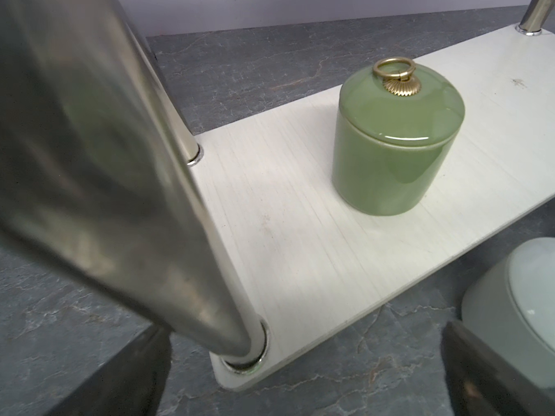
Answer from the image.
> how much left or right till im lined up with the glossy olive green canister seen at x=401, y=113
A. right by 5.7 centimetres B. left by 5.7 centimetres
A
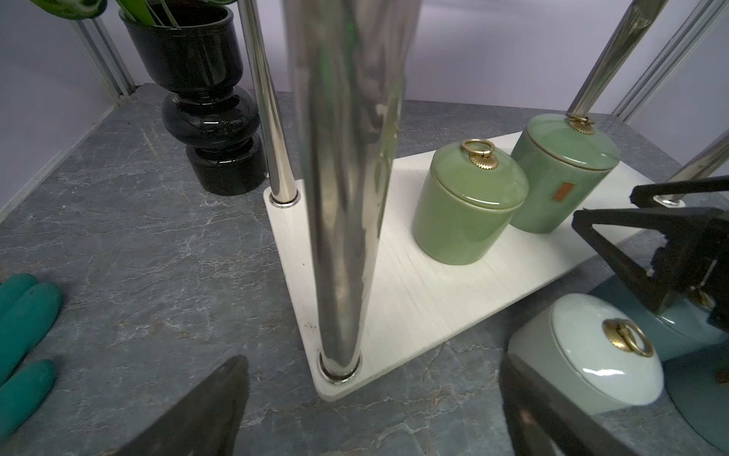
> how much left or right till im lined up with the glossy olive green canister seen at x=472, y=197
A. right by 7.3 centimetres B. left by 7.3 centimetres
A
